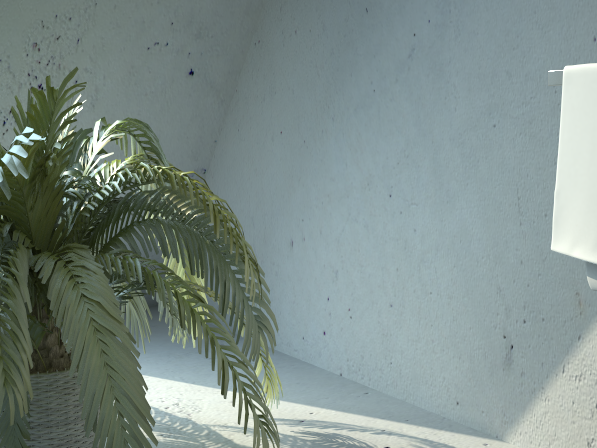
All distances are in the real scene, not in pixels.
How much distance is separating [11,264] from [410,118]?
1.19m

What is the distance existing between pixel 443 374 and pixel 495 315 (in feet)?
0.85

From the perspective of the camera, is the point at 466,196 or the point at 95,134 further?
the point at 466,196

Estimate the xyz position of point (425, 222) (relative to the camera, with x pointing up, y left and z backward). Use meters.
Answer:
(0.00, -0.33, -2.36)

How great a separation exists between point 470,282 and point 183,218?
2.45 ft

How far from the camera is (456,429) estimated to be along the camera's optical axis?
7.45 feet

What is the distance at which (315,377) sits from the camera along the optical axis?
8.90ft

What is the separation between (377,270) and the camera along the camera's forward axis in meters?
2.54

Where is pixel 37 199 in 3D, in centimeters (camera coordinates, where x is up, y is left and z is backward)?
(5, 53, -178)

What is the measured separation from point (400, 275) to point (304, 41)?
799mm

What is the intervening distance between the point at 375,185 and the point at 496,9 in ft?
2.04

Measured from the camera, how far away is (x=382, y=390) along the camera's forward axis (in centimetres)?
257

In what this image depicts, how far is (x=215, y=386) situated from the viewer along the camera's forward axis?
2625 mm

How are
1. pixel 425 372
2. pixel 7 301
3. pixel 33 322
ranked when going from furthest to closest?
pixel 425 372 > pixel 33 322 > pixel 7 301

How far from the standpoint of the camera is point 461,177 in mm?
2232

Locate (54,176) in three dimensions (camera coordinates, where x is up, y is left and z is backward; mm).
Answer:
(100, 513, -1829)

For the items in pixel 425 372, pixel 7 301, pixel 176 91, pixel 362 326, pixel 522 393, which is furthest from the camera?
pixel 176 91

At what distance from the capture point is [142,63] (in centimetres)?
283

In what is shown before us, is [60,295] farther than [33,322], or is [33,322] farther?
[33,322]

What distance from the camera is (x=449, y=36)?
2.22 metres

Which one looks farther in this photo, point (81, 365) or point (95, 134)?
point (95, 134)

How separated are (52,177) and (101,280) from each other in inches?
12.8

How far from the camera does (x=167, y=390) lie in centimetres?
259
